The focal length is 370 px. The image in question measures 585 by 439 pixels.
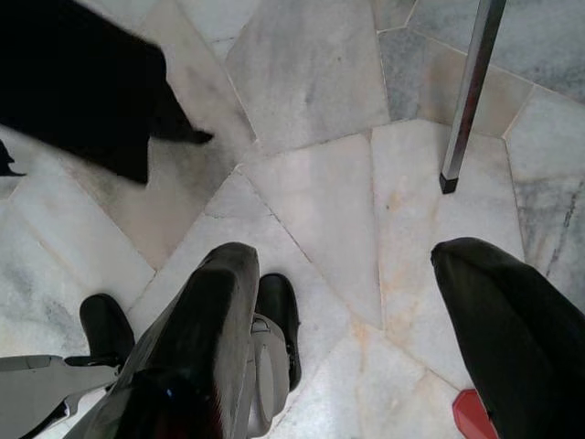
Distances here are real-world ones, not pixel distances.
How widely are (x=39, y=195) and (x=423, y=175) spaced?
28.78 inches

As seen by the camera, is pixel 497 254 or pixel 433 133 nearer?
pixel 497 254

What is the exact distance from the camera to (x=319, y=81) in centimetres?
69.6

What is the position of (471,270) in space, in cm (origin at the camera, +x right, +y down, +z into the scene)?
(3.9, 1.2, 7.9)

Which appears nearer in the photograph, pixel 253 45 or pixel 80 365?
pixel 80 365

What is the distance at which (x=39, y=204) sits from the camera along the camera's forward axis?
0.699m

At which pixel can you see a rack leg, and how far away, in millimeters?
[466,101], 522 millimeters

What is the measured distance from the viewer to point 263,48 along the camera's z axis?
2.305 ft

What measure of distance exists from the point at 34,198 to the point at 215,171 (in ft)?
1.160

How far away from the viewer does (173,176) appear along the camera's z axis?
695 mm

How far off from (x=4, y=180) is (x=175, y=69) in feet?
1.296

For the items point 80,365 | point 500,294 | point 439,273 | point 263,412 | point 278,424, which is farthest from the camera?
point 278,424

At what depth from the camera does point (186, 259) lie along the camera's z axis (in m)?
0.686

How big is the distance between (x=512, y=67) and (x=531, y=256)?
358 millimetres

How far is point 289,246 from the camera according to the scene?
68.1cm

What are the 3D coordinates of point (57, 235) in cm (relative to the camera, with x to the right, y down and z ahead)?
(-44.7, 4.0, 69.5)

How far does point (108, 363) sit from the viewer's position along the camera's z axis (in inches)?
23.28

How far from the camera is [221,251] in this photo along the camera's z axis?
9.4 centimetres
